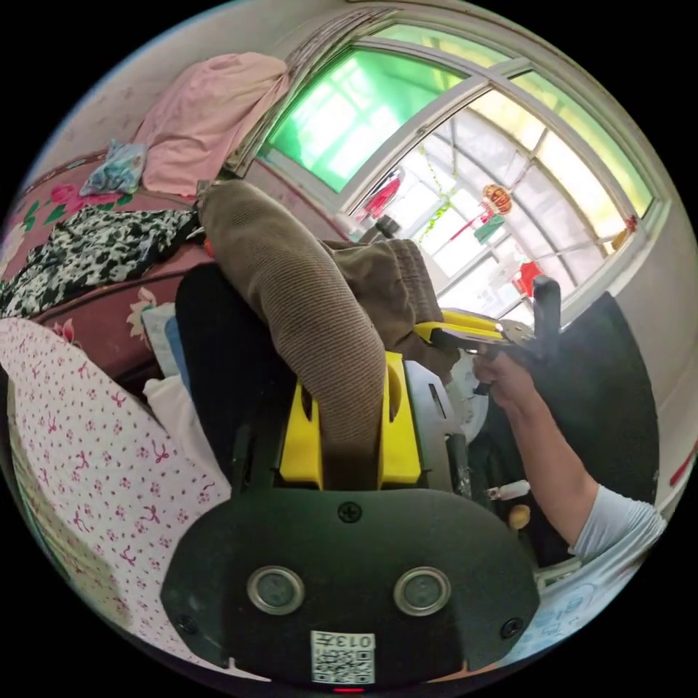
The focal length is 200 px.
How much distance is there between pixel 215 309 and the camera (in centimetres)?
20.0
